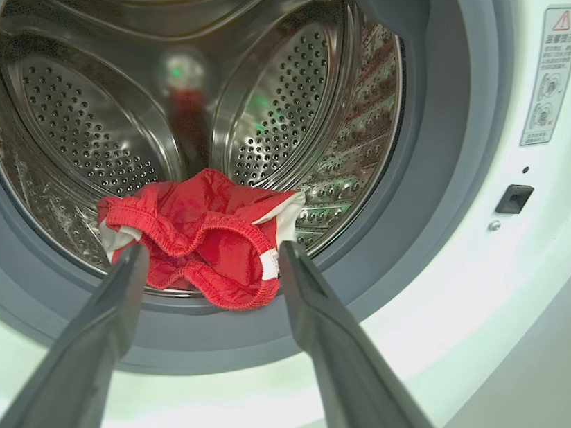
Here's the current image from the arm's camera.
Input: Estimate depth: the spot at (431, 119). (in centimeters)
Output: 22.0cm
Input: am i right that the spot at (157, 269) is further from camera than the spot at (275, 35)
Answer yes or no.
Output: no
Input: From the camera's point of view, which is nearer: the spot at (270, 412) or the spot at (545, 58)?
Output: the spot at (545, 58)
Input: Give me the range from the camera to the spot at (256, 23). (in centimeters)
Output: 40.7cm
